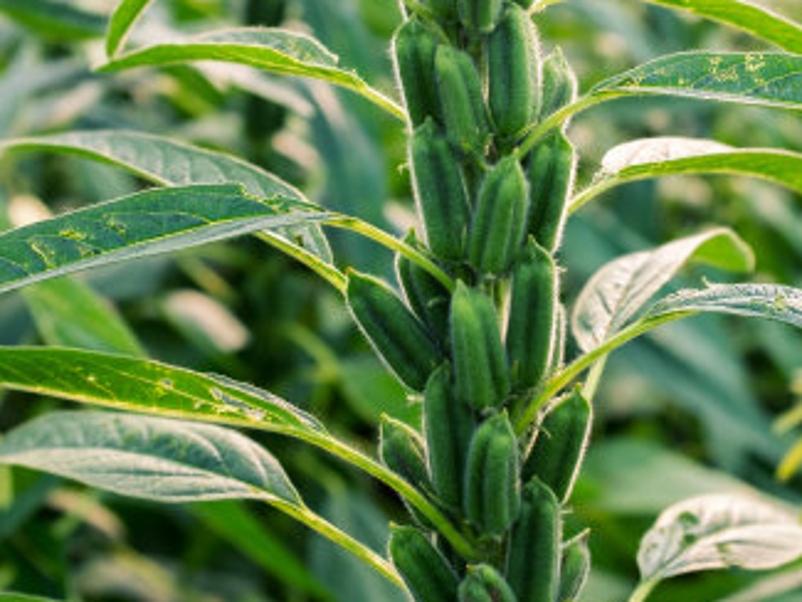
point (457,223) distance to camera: 0.393 meters.
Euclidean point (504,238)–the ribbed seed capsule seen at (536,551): 0.061 meters.
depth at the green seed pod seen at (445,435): 0.398 meters.
